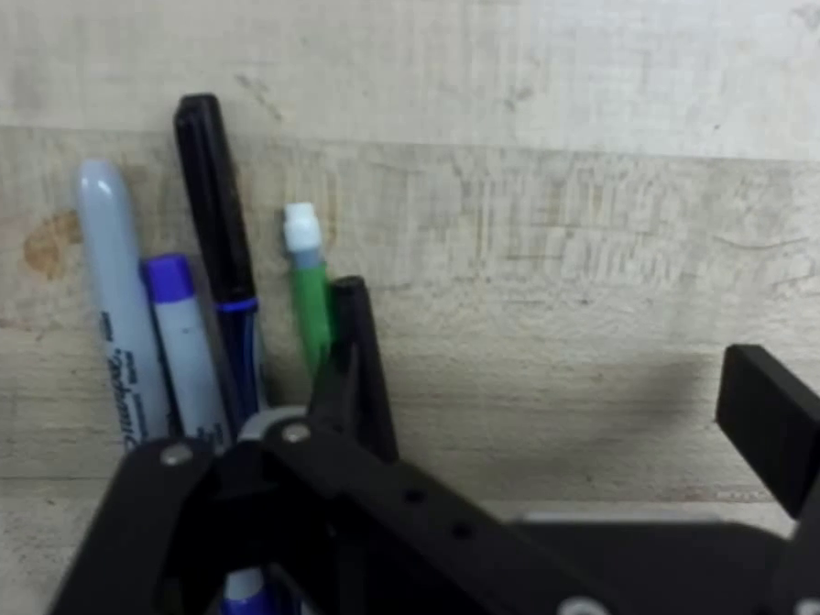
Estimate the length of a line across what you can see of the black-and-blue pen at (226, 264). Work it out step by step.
Actual size ≈ 7.3 cm
Edges: (193, 94), (255, 411)
Size in the image = sqrt((255 - 193)^2 + (411 - 94)^2) = 323 px
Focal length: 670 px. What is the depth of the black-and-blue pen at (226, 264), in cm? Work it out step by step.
Distance from the camera = focal length * actual size / size in the image = 670 * 7.3 / 323 = 15.1 cm
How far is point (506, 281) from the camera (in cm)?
16.3
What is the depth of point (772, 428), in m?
0.138
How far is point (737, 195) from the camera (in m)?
0.160
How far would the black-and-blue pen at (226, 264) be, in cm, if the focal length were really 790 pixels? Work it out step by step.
Distance from the camera = focal length * actual size / size in the image = 790 * 7.3 / 323 = 17.9 cm
